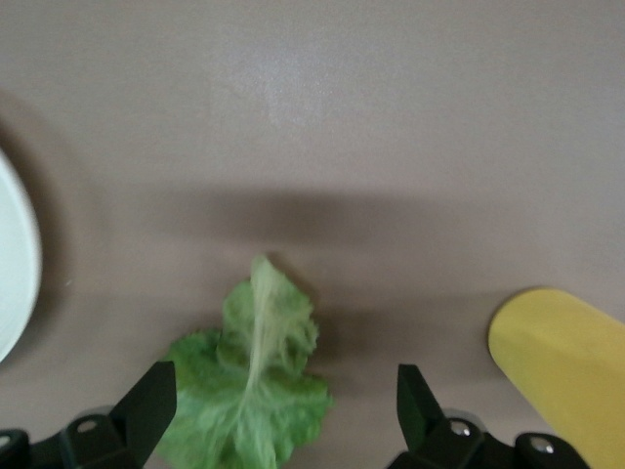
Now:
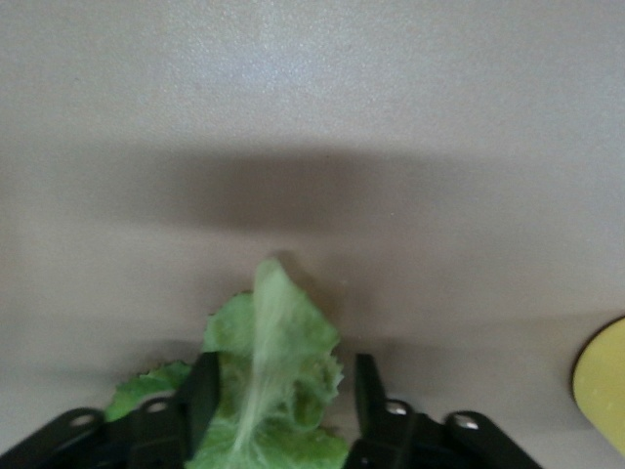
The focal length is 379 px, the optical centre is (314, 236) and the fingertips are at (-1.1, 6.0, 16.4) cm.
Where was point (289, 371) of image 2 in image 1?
[280, 329]
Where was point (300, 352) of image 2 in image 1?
[286, 315]
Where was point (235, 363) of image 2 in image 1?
[244, 327]
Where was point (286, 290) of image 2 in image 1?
[272, 274]
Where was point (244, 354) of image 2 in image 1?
[249, 320]
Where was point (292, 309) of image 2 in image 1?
[277, 286]
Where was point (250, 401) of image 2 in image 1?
[255, 351]
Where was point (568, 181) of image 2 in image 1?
[476, 207]
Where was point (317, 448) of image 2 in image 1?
[306, 386]
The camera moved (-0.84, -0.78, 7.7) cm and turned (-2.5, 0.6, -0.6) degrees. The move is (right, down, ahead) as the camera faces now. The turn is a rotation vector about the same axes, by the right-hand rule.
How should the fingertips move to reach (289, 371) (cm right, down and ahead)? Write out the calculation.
Match in image 1: (280, 329)
Lens distortion: small
Without the rotation = (280, 329) rotated by (2.5, -0.6, 0.6) degrees = (275, 311)
Parallax in y = 311 - 371 = -60 px
Pixels from centre = 311 - 236 = 75 px
Depth = (focal length * move down - pixels from centre * move ahead) / parallax = (379 * (-0.78) - 75 * 7.7) / (-60) = (-295.62 - 577.5) / (-60) = -873.12 / (-60) = 14.6 cm
Right of the camera = (x - centre x) * depth / focal length = (289 - 314) * 14.6 / 379 = -1.0 cm
Down from the camera = (y - centre y) * depth / focal length = (371 - 236) * 14.6 / 379 = 5.2 cm
Offset = (right, down, depth) - fingertips = (-1.0, 5.2, 14.6) - (-1.1, 6.0, 16.4) = (0.1, -0.8, -1.8) cm
Would the fingertips close on that exact spot? yes
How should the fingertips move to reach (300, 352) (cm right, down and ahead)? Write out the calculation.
Match in image 1: (286, 315)
Lens distortion: small
Without the rotation = (286, 315) rotated by (2.5, -0.6, 0.6) degrees = (282, 298)
Parallax in y = 298 - 352 = -54 px
Pixels from centre = 298 - 236 = 62 px
Depth = (focal length * move down - pixels from centre * move ahead) / parallax = (379 * (-0.78) - 62 * 7.7) / (-54) = (-295.62 - 477.4) / (-54) = -773.02 / (-54) = 14.3 cm
Right of the camera = (x - centre x) * depth / focal length = (300 - 314) * 14.3 / 379 = -0.5 cm
Down from the camera = (y - centre y) * depth / focal length = (352 - 236) * 14.3 / 379 = 4.4 cm
Offset = (right, down, depth) - fingertips = (-0.5, 4.4, 14.3) - (-1.1, 6.0, 16.4) = (0.6, -1.6, -2.1) cm
Would the fingertips close on that exact spot? maybe
